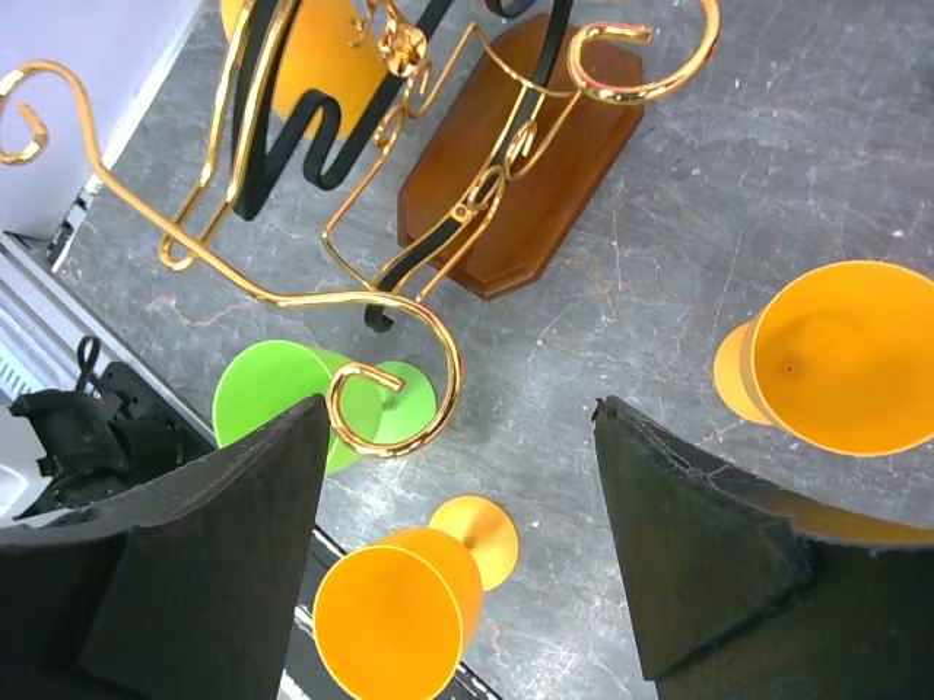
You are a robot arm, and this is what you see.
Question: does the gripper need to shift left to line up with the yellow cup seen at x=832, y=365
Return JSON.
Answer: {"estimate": false}

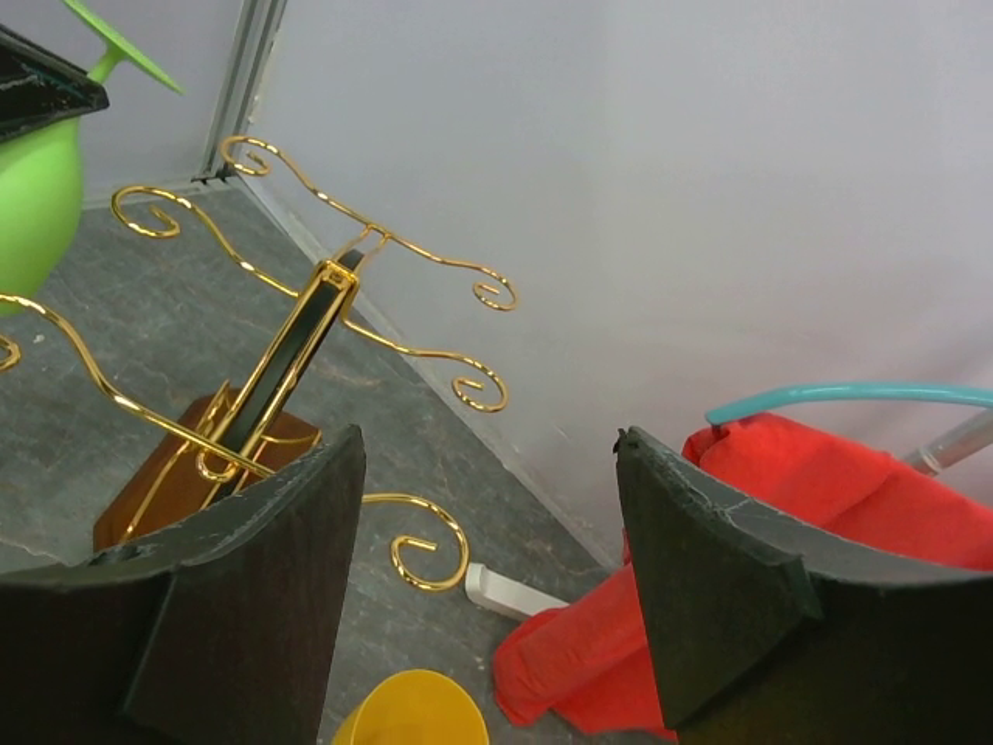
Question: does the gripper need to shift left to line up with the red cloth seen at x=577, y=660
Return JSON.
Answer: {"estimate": false}

